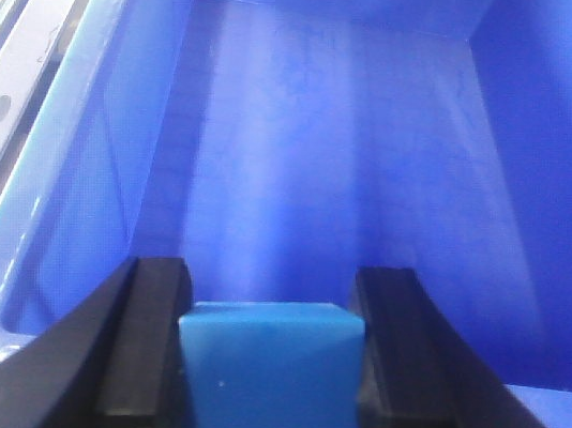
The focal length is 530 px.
In camera coordinates, the small matte bright blue cube at x=272, y=383 has a depth of 9.5 cm.
The point at x=139, y=201 appears at a camera distance of 38.7 cm.
The point at x=179, y=17 lies at roughly 46.7 cm from the camera.
